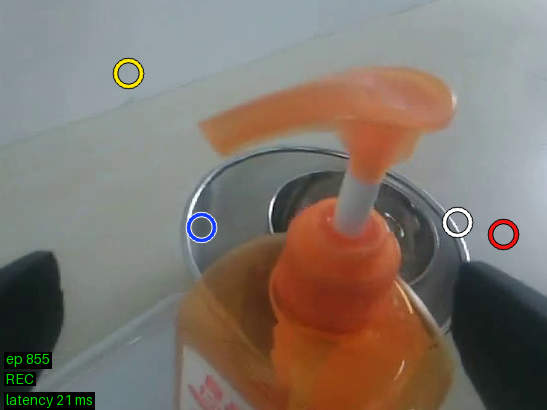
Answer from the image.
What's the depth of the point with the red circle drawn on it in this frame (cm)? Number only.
52.0
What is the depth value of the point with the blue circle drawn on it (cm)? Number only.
39.6
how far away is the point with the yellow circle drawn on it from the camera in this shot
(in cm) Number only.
59.4
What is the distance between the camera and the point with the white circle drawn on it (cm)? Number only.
52.6
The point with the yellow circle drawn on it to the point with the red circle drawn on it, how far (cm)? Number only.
46.8
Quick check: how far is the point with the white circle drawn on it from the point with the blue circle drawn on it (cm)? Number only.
28.5
